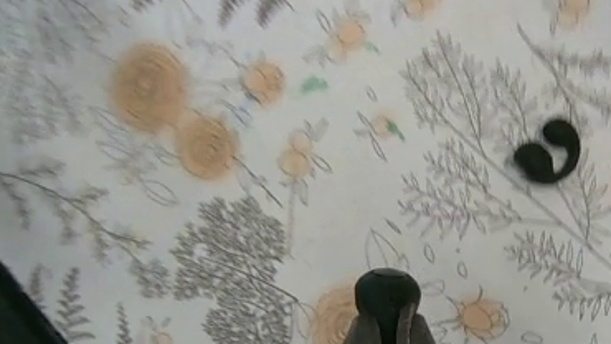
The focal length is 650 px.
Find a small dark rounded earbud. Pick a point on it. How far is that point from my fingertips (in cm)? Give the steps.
Where the fingertips would meet: at (392, 327), depth ≈ 14.9 cm
Small dark rounded earbud: at (532, 157), depth ≈ 25.3 cm
Forward = object depth − fingertip depth = 25.3 − 14.9 = 10.4 cm
Right of the fingertips ≈ 5.4 cm
Down from the fingertips ≈ -5.2 cm
Straight-line distance = √(forward² + right² + down²) = √(10.4² + 5.4² + (-5.2)²) = 12.8 cm
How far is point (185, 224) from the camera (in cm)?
29.5
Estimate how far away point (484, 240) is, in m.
0.27
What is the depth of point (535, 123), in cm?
26.4
